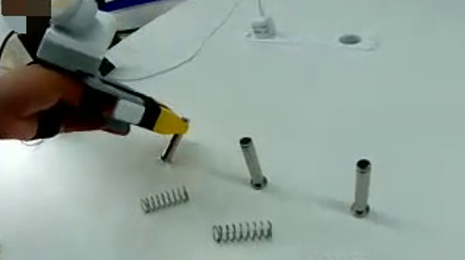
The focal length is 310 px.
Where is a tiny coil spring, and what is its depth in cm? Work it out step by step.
Location: (246, 230)
Endpoints: (212, 234), (270, 229)
Span in pixels = sqrt((270 - 212)**2 + (234 - 229)**2) = 58 px
True span ~ 5.2 cm
Depth = focal length * true span / span in pixels = 310 * 5.2 / 58 = 27.8 cm
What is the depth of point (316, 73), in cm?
41.7
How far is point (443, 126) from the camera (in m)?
0.265
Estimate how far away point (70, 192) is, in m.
0.389
